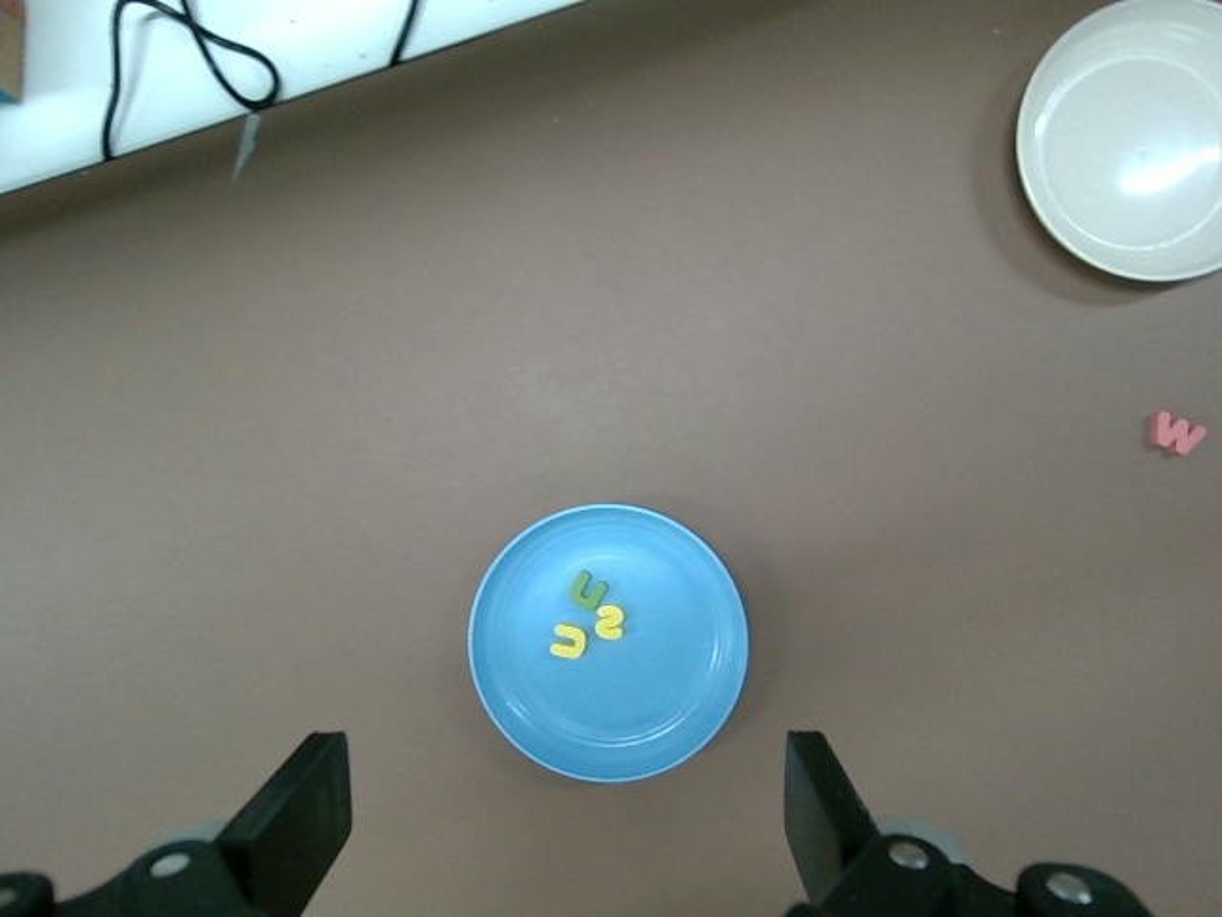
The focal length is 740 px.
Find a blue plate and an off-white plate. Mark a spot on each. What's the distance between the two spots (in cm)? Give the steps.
Blue plate: pixel (608, 621), depth ≈ 53.6 cm
Off-white plate: pixel (1121, 104), depth ≈ 52.9 cm
Offset in the image plane ≈ 52.6 cm
Depth offset = 53.6 - 52.9 = 0.7 cm
Total distance = √(offset in the image plane² + depth offset²) = √(52.6² + 0.7²) = 52.6 cm
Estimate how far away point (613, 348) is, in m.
0.548
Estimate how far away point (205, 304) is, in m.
0.558
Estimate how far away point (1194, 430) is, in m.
0.531
